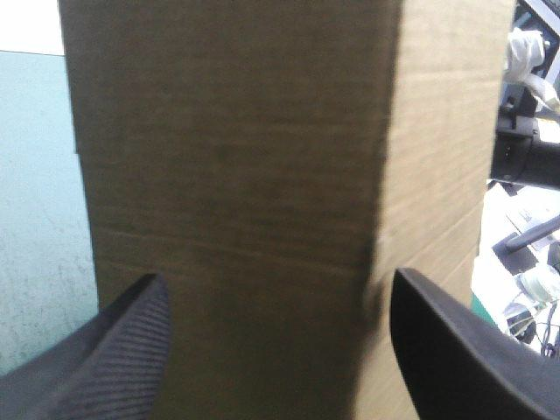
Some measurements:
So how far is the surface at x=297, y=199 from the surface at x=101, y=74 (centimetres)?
7.2

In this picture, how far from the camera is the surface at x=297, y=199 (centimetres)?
11.6

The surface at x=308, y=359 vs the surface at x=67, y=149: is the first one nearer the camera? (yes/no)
Yes.

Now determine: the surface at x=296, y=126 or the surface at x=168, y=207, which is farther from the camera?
surface at x=168, y=207

